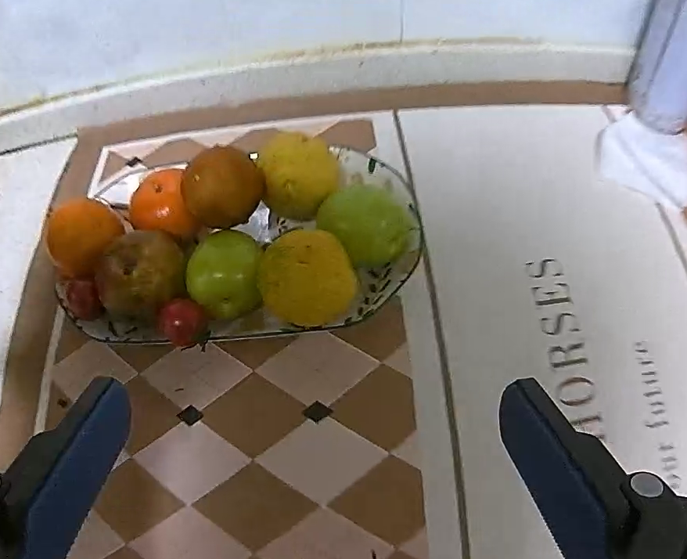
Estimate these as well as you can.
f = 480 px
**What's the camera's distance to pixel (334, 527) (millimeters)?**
263

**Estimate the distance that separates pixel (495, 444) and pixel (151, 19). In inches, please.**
17.3

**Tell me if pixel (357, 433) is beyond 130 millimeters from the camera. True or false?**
True

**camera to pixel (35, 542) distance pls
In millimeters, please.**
63

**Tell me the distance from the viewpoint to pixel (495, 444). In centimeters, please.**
28.2

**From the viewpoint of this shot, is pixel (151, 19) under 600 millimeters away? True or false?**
True

